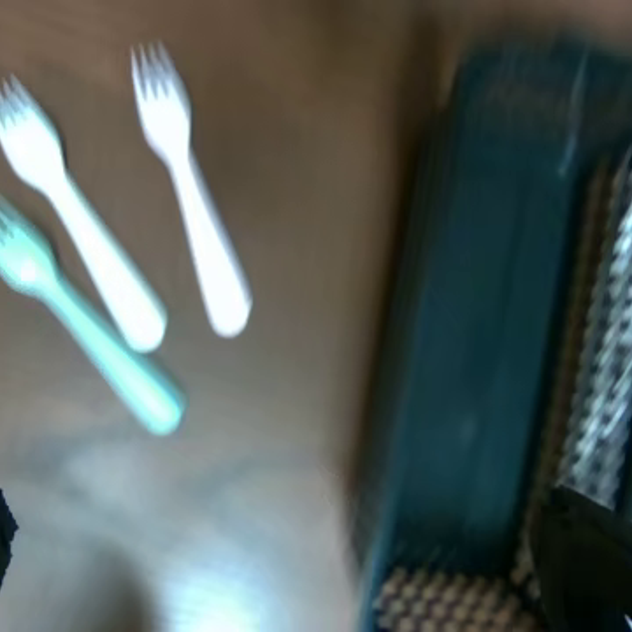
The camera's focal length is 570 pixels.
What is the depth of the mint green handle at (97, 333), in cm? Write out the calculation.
True size ≈ 10.4 cm
Edges: (54, 284), (176, 424)
Apparent size = sqrt((176 - 54)^2 + (424 - 284)^2) = 186 px
Distance = focal length * true size / apparent size = 570 * 10.4 / 186 = 31.9 cm
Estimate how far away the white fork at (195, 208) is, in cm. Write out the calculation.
True size ≈ 16.8 cm
Edges: (144, 48), (236, 334)
Apparent size = sqrt((236 - 144)^2 + (334 - 48)^2) = 300 px
Distance = focal length * true size / apparent size = 570 * 16.8 / 300 = 31.9 cm
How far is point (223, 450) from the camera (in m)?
0.33
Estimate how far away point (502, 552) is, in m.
0.35
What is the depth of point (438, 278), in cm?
33.9
